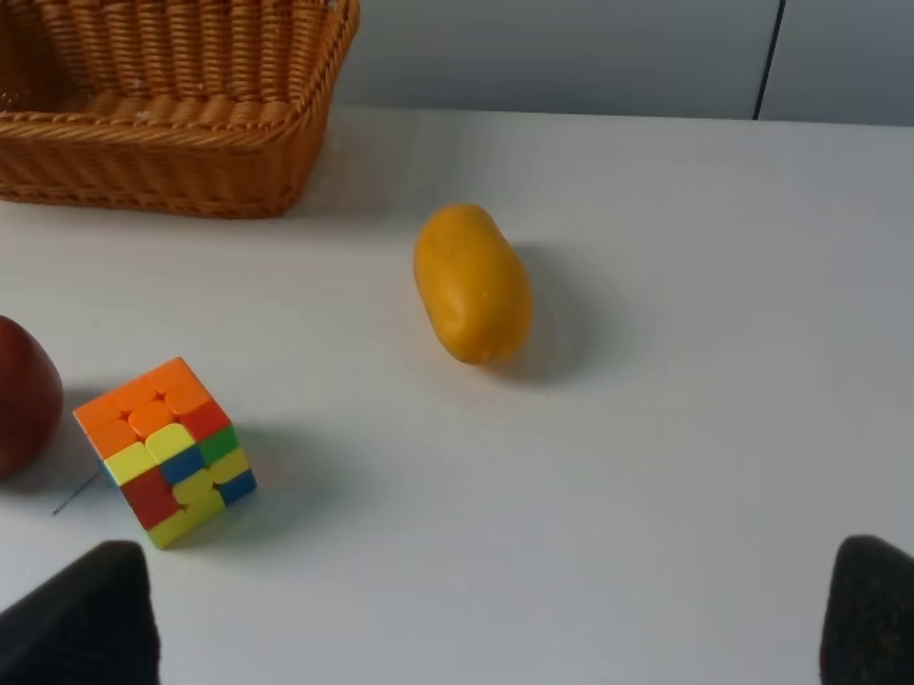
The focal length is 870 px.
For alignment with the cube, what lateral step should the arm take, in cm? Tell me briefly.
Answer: For the cube: 12.6 cm left.
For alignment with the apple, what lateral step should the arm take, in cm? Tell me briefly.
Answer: For the apple: 20.1 cm left.
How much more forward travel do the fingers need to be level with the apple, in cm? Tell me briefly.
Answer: 29.2 cm or so.
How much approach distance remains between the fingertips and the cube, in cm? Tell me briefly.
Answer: Roughly 24.4 cm.
